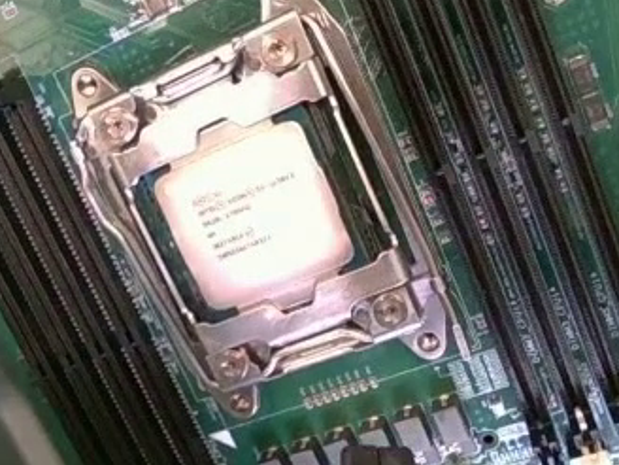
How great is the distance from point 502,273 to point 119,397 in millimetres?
114

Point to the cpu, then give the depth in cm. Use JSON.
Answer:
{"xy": [250, 218], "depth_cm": 18.8}

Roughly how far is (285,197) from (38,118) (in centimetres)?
7.1

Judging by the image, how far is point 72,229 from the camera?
20.5 centimetres

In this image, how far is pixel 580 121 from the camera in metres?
0.172

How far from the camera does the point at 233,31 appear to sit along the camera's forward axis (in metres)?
0.185

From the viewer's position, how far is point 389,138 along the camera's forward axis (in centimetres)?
18.2

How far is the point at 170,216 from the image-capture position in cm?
19.2

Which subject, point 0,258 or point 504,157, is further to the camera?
point 0,258

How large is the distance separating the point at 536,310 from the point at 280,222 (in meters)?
0.068

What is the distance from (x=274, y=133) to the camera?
0.597 ft

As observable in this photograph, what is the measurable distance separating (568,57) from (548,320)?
0.063 m

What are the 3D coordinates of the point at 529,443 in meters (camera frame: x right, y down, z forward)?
(0.059, 0.057, 0.197)

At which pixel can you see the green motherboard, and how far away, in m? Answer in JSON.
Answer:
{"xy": [548, 51], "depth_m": 0.169}

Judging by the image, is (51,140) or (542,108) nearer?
(542,108)

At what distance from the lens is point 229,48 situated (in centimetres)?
18.2

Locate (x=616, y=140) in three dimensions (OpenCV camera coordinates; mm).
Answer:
(72, -22, 175)

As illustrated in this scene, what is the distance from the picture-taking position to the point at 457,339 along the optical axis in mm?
189
